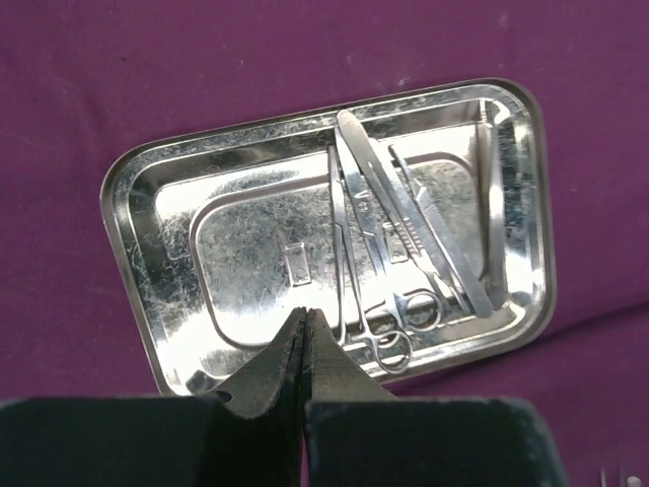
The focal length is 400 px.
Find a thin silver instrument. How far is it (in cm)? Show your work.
Pixel: (398, 203)
Endpoints: (343, 110), (439, 277)
Span in the image = sqrt((439 - 343)**2 + (277 - 110)**2) = 193 px
Physical span ~ 11.4 cm
Depth = focal length * physical span / span in the image = 400 * 11.4 / 193 = 23.6 cm
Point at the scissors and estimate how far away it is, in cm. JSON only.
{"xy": [377, 340], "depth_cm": 24.7}
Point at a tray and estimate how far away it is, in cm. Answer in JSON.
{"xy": [217, 217], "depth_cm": 22.0}
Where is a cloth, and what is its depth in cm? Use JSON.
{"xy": [104, 76], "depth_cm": 19.9}
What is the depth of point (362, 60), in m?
0.214
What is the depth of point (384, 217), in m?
0.232
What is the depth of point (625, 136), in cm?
24.2
